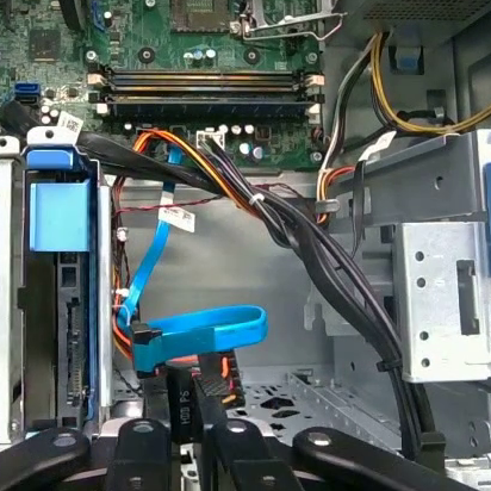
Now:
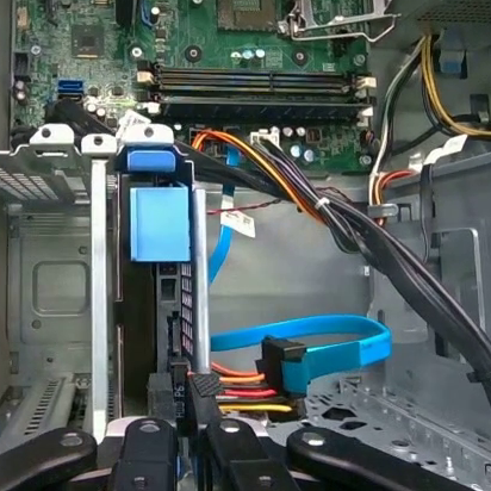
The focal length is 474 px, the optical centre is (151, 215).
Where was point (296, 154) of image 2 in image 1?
[245, 151]
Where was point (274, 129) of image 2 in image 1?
[222, 127]
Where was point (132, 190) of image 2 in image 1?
[32, 185]
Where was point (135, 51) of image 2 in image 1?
[89, 54]
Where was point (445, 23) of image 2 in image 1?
[392, 20]
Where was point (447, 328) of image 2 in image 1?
[356, 318]
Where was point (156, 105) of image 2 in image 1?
[104, 106]
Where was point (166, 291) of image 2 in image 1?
[68, 279]
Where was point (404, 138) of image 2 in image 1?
[358, 135]
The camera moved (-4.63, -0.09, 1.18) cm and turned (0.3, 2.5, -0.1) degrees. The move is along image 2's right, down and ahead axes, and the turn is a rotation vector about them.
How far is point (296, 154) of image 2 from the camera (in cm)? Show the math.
In image 1: (245, 151)
Lens distortion: small
Without the rotation = (245, 151) rotated by (-0.3, -2.5, 0.1) degrees = (224, 154)
Disparity in x = 224 - 296 = -72 px
Pixels from centre = 224 - 151 = 73 px
Depth = (focal length * move right - pixels from centre * move ahead) / disparity = (474 * (-4.63) - 73 * 1.18) / (-72) = (-2194.62 - 86.14) / (-72) = -2280.76 / (-72) = 31.7 cm
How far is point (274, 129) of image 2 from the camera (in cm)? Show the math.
In image 1: (222, 127)
Lens distortion: small
Without the rotation = (222, 127) rotated by (-0.3, -2.5, 0.1) degrees = (201, 130)
Disparity in x = 201 - 274 = -73 px
Pixels from centre = 201 - 151 = 50 px
Depth = (focal length * move right - pixels from centre * move ahead) / disparity = (474 * (-4.63) - 50 * 1.18) / (-73) = (-2194.62 - 59) / (-73) = -2253.62 / (-73) = 30.9 cm
